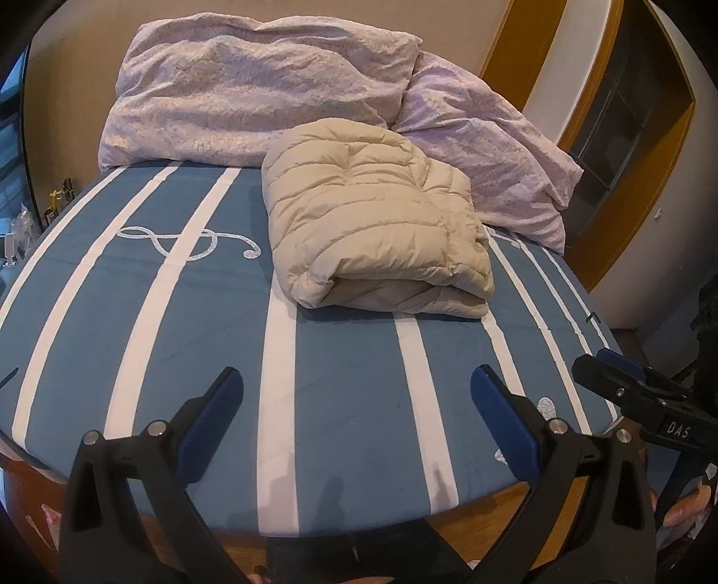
Input: The beige quilted puffer jacket seen at (377, 216): less than 10 centimeters from camera? Return a boolean.
Output: false
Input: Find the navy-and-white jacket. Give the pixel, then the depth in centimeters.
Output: not in frame
